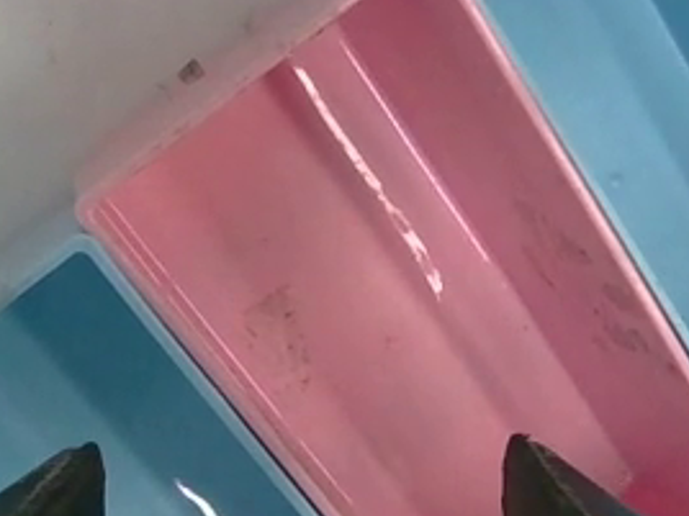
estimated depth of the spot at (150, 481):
24.1 centimetres
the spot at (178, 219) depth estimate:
23.4 centimetres
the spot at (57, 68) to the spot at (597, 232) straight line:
12.2 centimetres
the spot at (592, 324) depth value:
22.2 centimetres
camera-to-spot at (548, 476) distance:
12.3 centimetres
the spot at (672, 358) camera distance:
19.7 centimetres
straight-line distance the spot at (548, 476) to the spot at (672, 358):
8.3 centimetres
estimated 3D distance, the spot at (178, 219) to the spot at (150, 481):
6.4 centimetres
